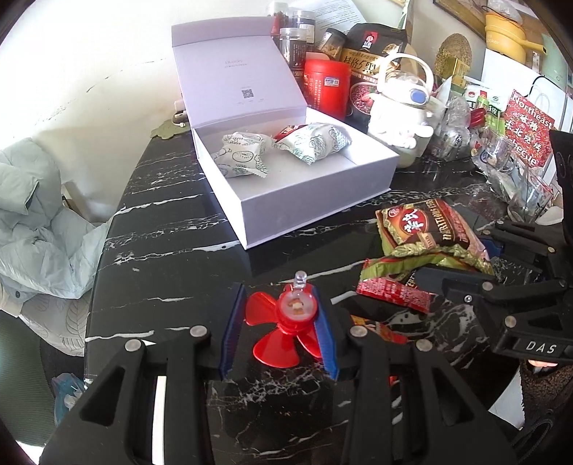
Prompt: Does pixel (314,328) or pixel (158,147) sit farther from the camera?
Response: Pixel (158,147).

Prompt: Does pixel (138,84) or pixel (326,375) sit farther from the camera?
Response: Pixel (138,84).

Prompt: Does pixel (212,73) or pixel (272,280) sit farther from the camera?
Response: Pixel (212,73).

Prompt: Checking: how far is pixel (138,84) from pixel (212,73)?
Response: 31.0 centimetres.

Prompt: How far away from the viewer does pixel (285,136) sit?
Response: 34.2 centimetres.

